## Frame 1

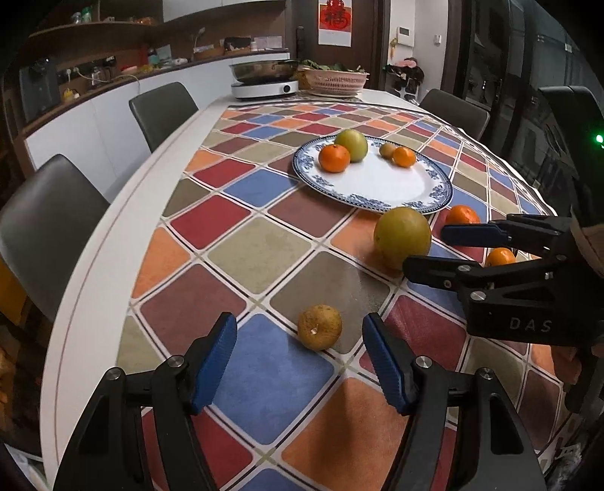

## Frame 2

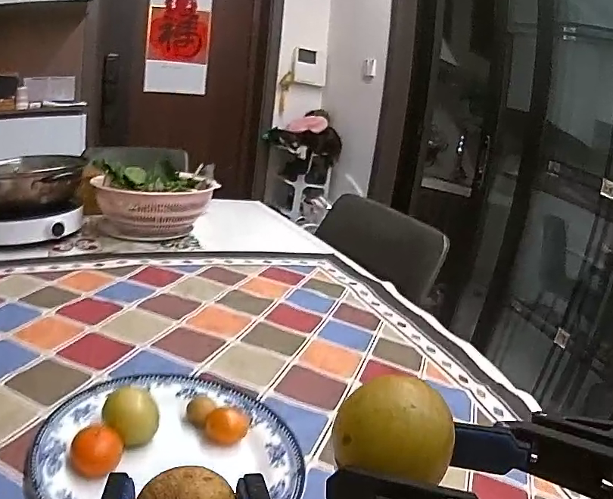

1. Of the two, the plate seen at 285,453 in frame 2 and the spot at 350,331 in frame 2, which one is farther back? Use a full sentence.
From the camera's viewpoint, the farther of the plate seen at 285,453 in frame 2 and the spot at 350,331 in frame 2 is the spot at 350,331 in frame 2.
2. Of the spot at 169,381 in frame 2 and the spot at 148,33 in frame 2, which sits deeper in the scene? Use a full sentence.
Of the spot at 169,381 in frame 2 and the spot at 148,33 in frame 2, the one with the larger depth is the spot at 148,33 in frame 2.
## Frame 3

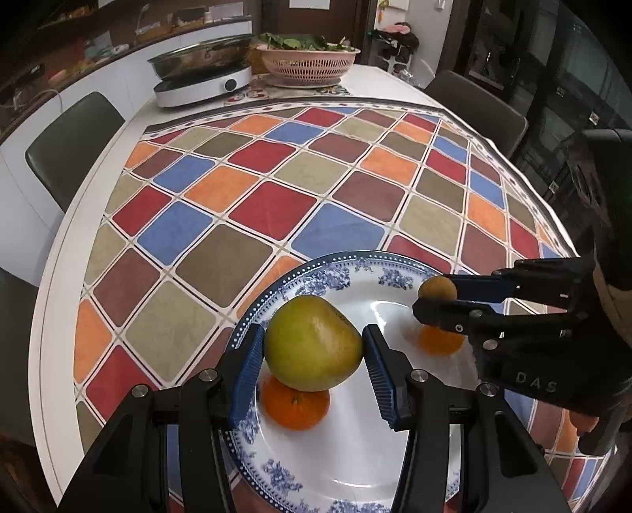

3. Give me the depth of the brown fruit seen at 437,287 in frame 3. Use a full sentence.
From the lens, the brown fruit seen at 437,287 in frame 3 is about 0.140 metres away.
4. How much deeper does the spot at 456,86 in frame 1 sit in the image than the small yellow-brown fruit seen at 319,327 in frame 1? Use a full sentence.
The difference in camera distance, the spot at 456,86 in frame 1 minus the small yellow-brown fruit seen at 319,327 in frame 1, is 1.065 metres.
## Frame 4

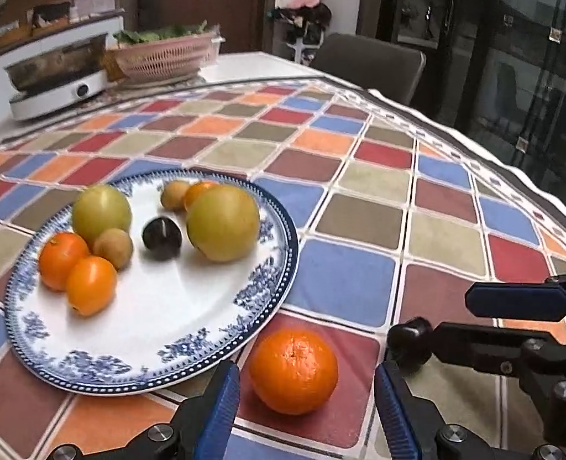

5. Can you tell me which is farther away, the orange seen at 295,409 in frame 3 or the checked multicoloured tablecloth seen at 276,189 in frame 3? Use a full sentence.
From the camera's viewpoint, the farther of the orange seen at 295,409 in frame 3 and the checked multicoloured tablecloth seen at 276,189 in frame 3 is the checked multicoloured tablecloth.
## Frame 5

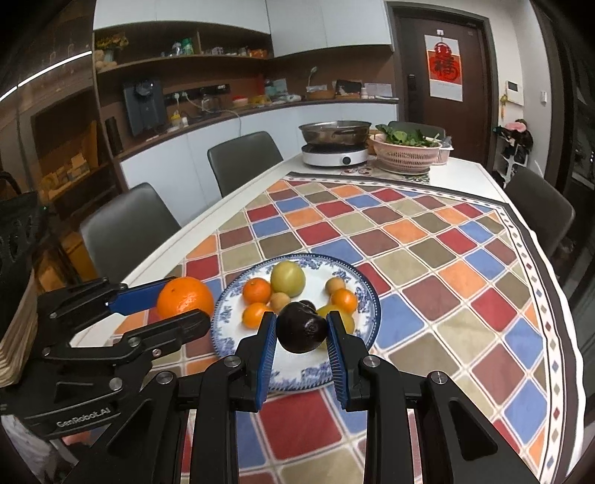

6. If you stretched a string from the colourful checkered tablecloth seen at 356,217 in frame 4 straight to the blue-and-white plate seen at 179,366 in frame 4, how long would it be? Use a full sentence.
The estimated distance from the blue-and-white plate seen at 179,366 in frame 4 to the colourful checkered tablecloth seen at 356,217 in frame 4 is 0.185 metres.
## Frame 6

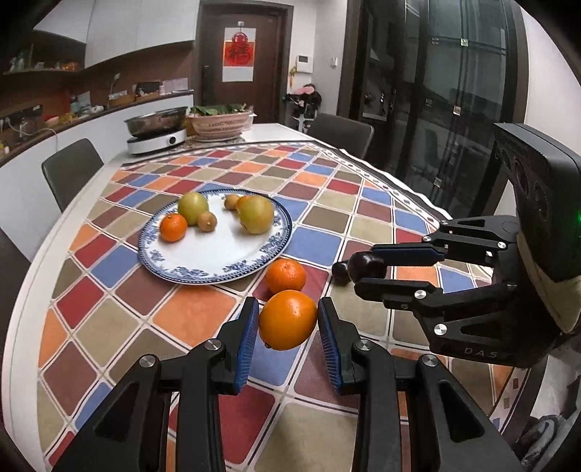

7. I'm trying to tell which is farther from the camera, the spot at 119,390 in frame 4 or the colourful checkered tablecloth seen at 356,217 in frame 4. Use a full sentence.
From the camera's viewpoint, the farther of the spot at 119,390 in frame 4 and the colourful checkered tablecloth seen at 356,217 in frame 4 is the colourful checkered tablecloth seen at 356,217 in frame 4.
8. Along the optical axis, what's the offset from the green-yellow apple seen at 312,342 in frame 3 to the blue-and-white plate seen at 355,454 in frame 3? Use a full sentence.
The blue-and-white plate seen at 355,454 in frame 3 sits deeper in the scene than the green-yellow apple seen at 312,342 in frame 3, by 0.028 metres.
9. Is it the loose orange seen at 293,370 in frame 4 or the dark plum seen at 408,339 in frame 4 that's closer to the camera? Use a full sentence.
Of the loose orange seen at 293,370 in frame 4 and the dark plum seen at 408,339 in frame 4, the camera is closer to the loose orange.
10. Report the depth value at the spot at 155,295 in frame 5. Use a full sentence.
Relative to the camera, the spot at 155,295 in frame 5 sits at a depth of 0.140 metres.
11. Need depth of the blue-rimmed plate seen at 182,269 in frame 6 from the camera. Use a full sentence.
The range from the camera to the blue-rimmed plate seen at 182,269 in frame 6 is 0.231 metres.
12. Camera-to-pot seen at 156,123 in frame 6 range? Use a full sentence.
The pot seen at 156,123 in frame 6 has a depth from the camera of 0.584 metres.
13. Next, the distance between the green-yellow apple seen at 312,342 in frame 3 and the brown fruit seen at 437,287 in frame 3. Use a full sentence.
The real-world distance between the green-yellow apple seen at 312,342 in frame 3 and the brown fruit seen at 437,287 in frame 3 is approximately 0.092 metres.
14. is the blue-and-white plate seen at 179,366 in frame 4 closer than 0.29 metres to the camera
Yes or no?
Yes
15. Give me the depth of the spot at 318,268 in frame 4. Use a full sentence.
The distance from the camera to the spot at 318,268 in frame 4 is 0.226 metres.
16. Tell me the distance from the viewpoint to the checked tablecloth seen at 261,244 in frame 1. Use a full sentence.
The estimated depth of the checked tablecloth seen at 261,244 in frame 1 from the camera is 0.201 metres.
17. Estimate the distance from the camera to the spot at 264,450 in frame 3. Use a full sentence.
The depth at the spot at 264,450 in frame 3 is 0.119 metres.
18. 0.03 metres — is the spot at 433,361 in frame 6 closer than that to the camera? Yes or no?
No
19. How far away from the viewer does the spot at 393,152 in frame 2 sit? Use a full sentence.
The depth at the spot at 393,152 in frame 2 is 2.108 metres.
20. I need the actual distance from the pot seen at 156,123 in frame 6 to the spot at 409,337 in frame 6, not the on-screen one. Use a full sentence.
distance from the pot seen at 156,123 in frame 6 to the spot at 409,337 in frame 6 is roughly 0.868 metres
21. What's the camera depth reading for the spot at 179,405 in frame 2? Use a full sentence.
The depth of the spot at 179,405 in frame 2 is 0.394 metres.
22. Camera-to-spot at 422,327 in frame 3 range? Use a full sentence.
The photo places the spot at 422,327 in frame 3 at a depth of 0.165 metres.
